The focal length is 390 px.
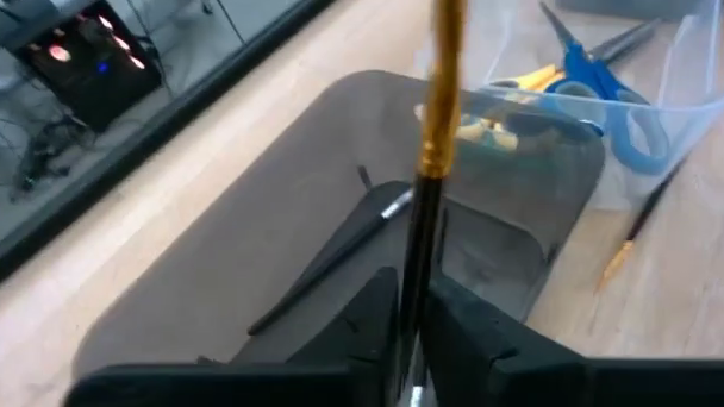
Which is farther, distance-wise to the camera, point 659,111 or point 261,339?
point 261,339

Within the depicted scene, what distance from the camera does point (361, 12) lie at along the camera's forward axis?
429 millimetres

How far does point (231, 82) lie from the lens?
39.8 cm

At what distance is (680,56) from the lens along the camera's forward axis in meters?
0.278

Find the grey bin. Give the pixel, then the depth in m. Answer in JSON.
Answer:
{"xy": [223, 279], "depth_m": 0.200}

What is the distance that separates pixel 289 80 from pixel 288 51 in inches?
2.08

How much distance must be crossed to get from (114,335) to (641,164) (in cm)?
25.7

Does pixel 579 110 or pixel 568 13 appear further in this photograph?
pixel 568 13

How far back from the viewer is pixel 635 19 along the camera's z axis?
308mm

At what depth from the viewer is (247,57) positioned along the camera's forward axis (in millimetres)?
405

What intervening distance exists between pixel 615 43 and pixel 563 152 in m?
0.174

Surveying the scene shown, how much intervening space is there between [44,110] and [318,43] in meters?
2.654

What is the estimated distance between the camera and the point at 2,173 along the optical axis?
83.42 inches

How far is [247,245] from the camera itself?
0.206m

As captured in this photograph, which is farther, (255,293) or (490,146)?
(255,293)

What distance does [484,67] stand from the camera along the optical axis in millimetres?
324

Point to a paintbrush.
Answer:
(431, 171)

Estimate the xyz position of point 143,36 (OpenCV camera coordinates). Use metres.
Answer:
(-1.380, -1.057, 2.460)

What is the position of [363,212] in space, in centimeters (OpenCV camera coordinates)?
(0.1, 0.6, 26.1)
